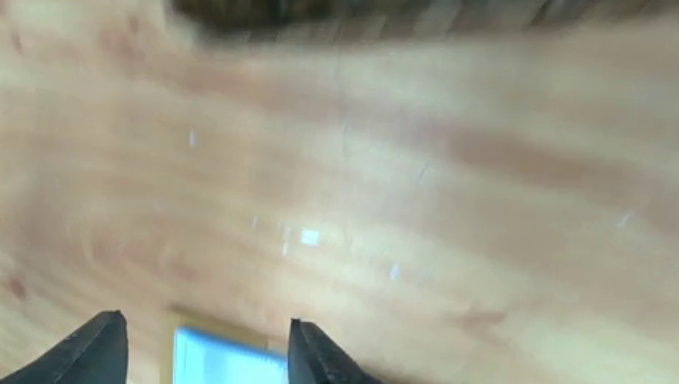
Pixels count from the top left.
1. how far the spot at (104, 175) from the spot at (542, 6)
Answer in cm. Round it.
The spot at (542, 6) lies at a distance from the spot at (104, 175) of about 21 cm.
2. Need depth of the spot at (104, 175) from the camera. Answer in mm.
Measured from the camera, the spot at (104, 175) is 307 mm away.
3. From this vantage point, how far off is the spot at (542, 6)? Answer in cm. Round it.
Looking through the camera, the spot at (542, 6) is about 22 cm away.
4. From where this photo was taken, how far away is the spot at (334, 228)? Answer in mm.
In camera coordinates, the spot at (334, 228) has a depth of 266 mm.
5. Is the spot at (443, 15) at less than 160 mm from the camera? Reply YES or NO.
NO
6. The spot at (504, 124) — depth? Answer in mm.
The distance between the lens and the spot at (504, 124) is 236 mm.
